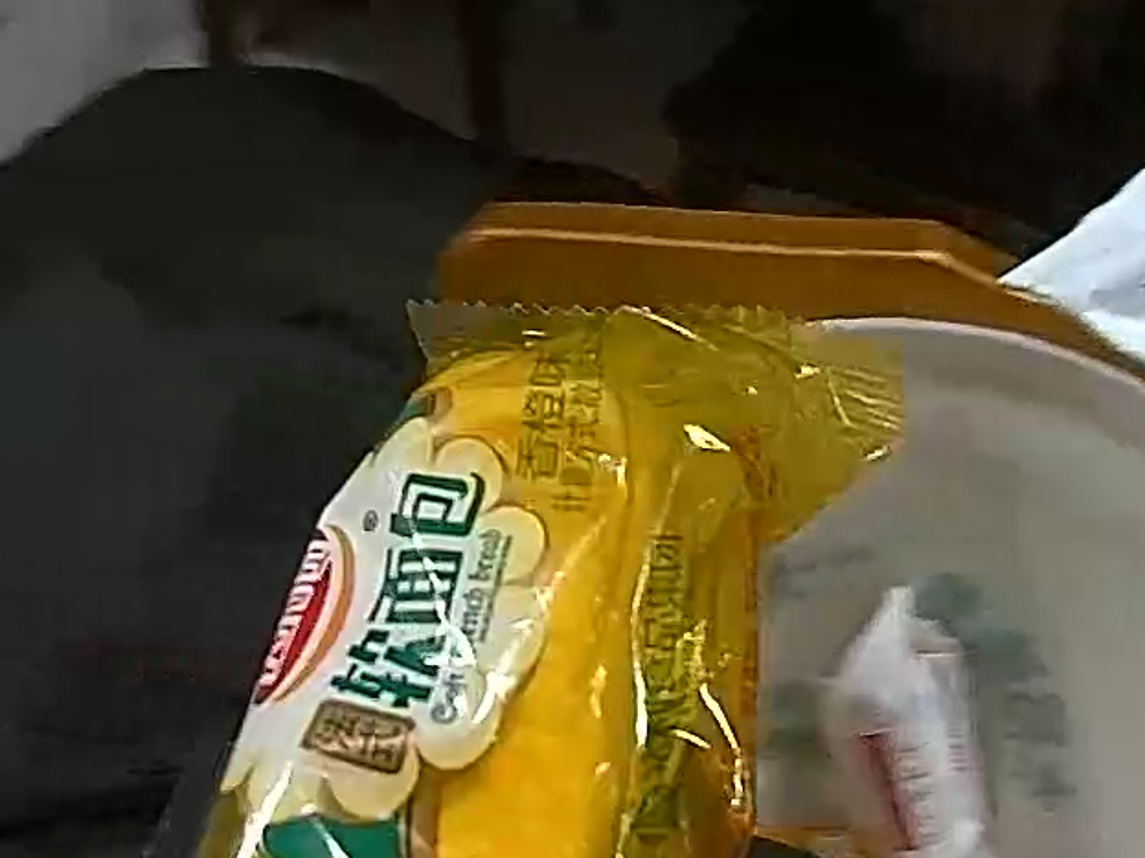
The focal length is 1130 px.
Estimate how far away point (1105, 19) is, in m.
0.854
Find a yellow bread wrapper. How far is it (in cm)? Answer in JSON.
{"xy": [480, 824], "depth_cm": 9.3}
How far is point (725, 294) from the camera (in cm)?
34.3
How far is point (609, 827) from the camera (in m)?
0.094
